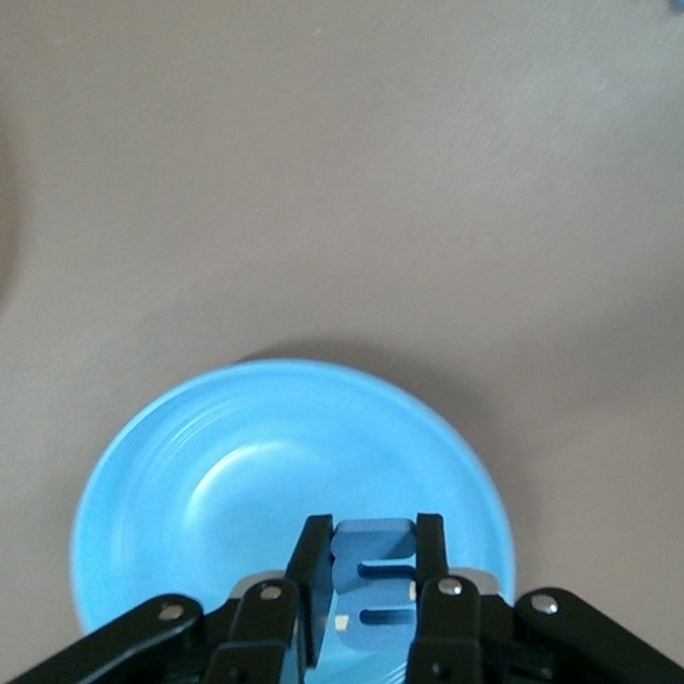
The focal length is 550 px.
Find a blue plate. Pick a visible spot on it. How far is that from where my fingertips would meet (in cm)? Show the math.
Where the fingertips would meet: pixel (372, 545), depth ≈ 16.4 cm
Blue plate: pixel (198, 499), depth ≈ 26.1 cm
Ahead = object depth - fingertip depth = 26.1 - 16.4 = 9.7 cm
Right of the fingertips ≈ -8.9 cm
Down from the fingertips ≈ 1.4 cm
Total distance = √(ahead² + right² + down²) = √(9.7² + (-8.9)² + 1.4²) = 13.2 cm
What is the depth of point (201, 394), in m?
0.242
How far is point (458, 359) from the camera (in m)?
0.257
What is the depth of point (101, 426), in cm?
26.5
